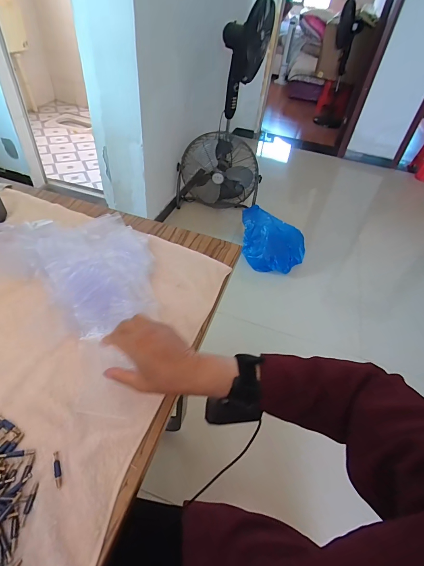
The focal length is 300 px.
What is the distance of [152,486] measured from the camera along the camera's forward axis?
0.969 meters

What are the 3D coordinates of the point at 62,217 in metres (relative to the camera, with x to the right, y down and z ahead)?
(-0.330, -0.144, 0.670)

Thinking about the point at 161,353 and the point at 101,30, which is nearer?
the point at 161,353

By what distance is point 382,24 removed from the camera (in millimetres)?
2092

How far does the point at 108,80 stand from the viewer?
132.2 centimetres

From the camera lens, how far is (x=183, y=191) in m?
2.089

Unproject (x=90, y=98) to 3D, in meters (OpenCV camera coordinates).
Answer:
(-0.565, -0.855, 1.411)

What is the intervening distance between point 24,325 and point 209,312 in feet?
0.992

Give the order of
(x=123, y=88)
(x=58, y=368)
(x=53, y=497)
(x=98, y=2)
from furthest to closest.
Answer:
(x=123, y=88)
(x=98, y=2)
(x=58, y=368)
(x=53, y=497)

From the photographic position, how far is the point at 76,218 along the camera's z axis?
0.663m

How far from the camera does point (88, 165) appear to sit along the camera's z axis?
8.190 feet

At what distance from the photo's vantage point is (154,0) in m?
1.356

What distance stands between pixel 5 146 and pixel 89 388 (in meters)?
2.147

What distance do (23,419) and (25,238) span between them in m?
0.351

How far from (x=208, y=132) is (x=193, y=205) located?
0.487 metres

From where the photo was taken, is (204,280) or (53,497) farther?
(204,280)

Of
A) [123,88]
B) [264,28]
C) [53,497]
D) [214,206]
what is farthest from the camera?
[214,206]

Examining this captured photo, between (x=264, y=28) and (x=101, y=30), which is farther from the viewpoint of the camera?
(x=264, y=28)

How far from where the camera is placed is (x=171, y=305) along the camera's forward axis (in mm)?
536

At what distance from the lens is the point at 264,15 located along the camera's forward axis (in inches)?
61.04

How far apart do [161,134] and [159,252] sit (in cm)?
138.6

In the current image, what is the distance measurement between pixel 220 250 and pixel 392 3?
2494 millimetres

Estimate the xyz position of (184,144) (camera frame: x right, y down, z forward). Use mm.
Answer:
(-167, -850, 1868)
